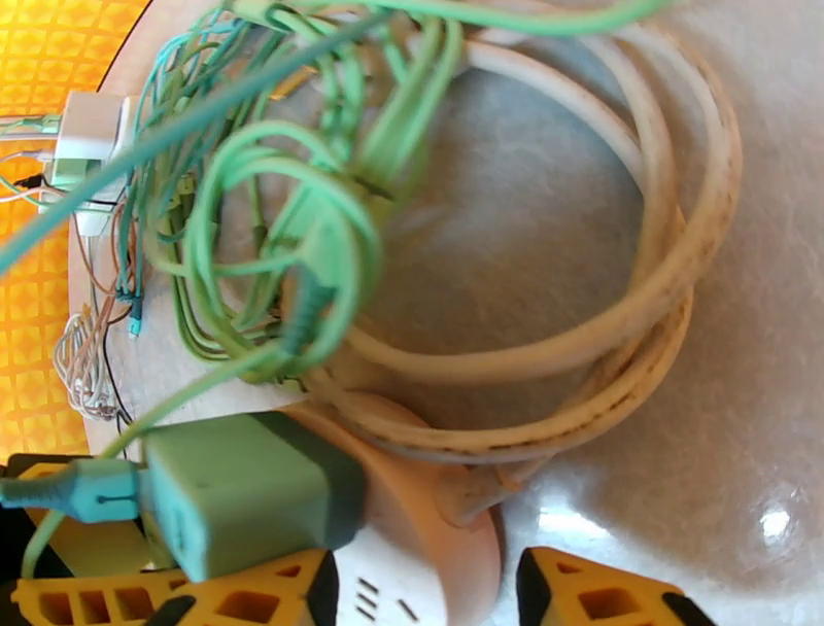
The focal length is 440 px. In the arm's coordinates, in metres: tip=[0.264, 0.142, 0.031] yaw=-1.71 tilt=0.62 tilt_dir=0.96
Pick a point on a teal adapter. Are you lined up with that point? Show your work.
Teal adapter: at (247, 490)
Spot straight below the gripper: (466, 523)
Offset right in the picture: about -0.025 m
Offset up in the picture: about 0.022 m
Picture right, in the arm's axes = (cos(yaw), sin(yaw)) = (cos(-1.71), sin(-1.71)) = (-0.139, -0.990)
Picture up, in the arm's axes = (-sin(yaw), cos(yaw)) = (0.990, -0.139)
Move = offset right * picture right + offset up * picture up = -0.025 * (-0.139, -0.990) + 0.022 * (0.990, -0.139) = (0.025, 0.022) m
Goal = tip + move = (0.264, 0.142) + (0.025, 0.022) = (0.289, 0.164) m
Length of the move = sqrt(0.025^2 + 0.022^2) = 0.033 m
Lined up (within 0.02 m)? 0.033 >= 0.02, so no
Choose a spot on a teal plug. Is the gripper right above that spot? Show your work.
Teal plug: at (96, 490)
Spot straight below the gripper: (466, 523)
Offset right in the picture: about -0.065 m
Offset up in the picture: about 0.014 m
Picture right, in the arm's axes = (cos(yaw), sin(yaw)) = (cos(-1.71), sin(-1.71)) = (-0.139, -0.990)
Picture up, in the arm's axes = (-sin(yaw), cos(yaw)) = (0.990, -0.139)
Move = offset right * picture right + offset up * picture up = -0.065 * (-0.139, -0.990) + 0.014 * (0.990, -0.139) = (0.023, 0.062) m
Goal = tip + move = (0.264, 0.142) + (0.023, 0.062) = (0.287, 0.204) m
Length of the move = sqrt(0.023^2 + 0.062^2) = 0.066 m
Lined up (within 0.02 m)? 0.066 >= 0.02, so no
